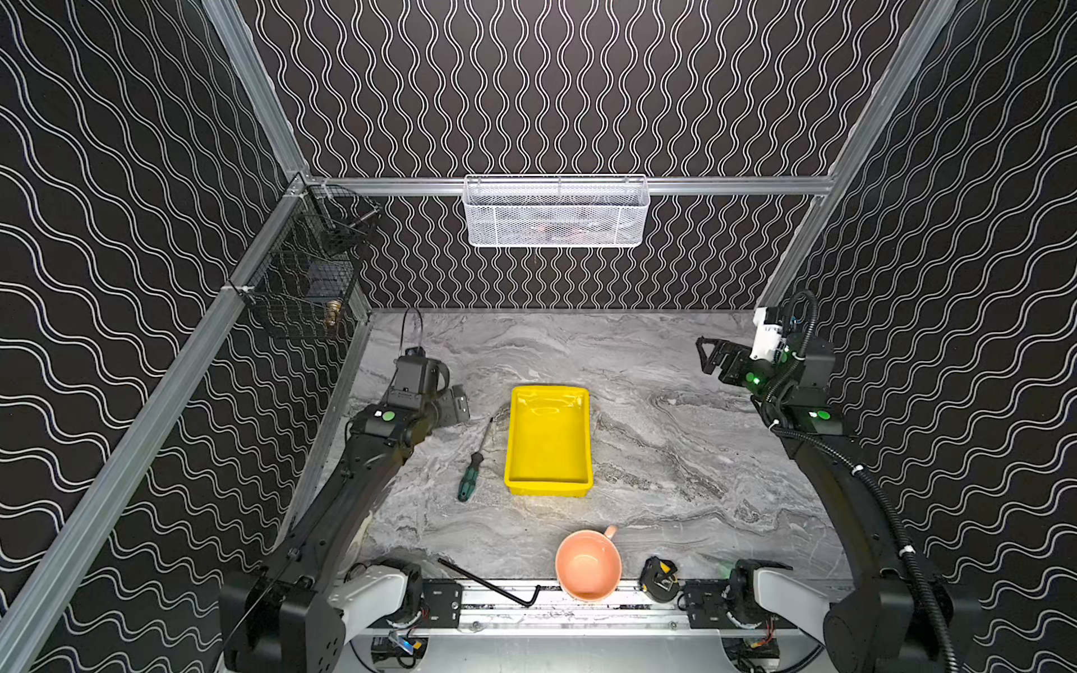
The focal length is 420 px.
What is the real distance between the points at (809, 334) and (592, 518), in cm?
53.8
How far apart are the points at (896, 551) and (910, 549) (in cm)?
1.3
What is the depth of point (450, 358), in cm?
112.3
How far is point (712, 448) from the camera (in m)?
0.96
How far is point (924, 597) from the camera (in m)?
0.38
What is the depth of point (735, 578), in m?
0.69
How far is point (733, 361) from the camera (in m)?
0.69
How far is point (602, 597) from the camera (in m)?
0.71
